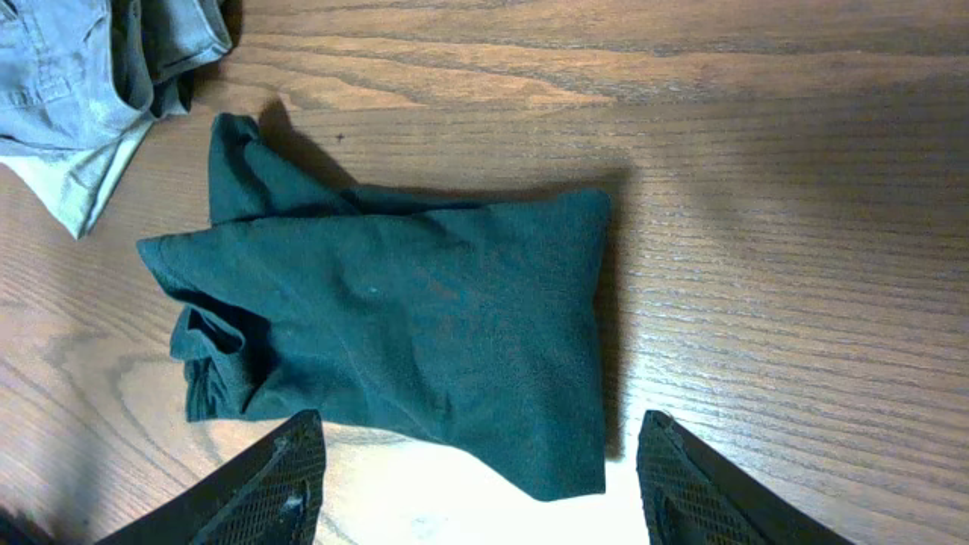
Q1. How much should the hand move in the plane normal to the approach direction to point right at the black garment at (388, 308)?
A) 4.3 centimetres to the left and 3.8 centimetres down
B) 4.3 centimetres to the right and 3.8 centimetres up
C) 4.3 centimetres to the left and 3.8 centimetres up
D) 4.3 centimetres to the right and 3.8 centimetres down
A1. A

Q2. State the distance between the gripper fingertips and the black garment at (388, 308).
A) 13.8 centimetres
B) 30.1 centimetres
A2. A

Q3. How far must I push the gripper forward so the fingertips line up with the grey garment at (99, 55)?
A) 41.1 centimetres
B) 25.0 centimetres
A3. B

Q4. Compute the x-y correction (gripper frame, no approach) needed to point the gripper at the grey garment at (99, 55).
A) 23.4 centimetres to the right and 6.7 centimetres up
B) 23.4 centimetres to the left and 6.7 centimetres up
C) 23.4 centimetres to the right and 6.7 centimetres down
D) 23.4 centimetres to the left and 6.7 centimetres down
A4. B

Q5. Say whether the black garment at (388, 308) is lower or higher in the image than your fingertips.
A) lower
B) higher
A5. B

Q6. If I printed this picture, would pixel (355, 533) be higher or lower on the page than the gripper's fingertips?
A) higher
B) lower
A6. B

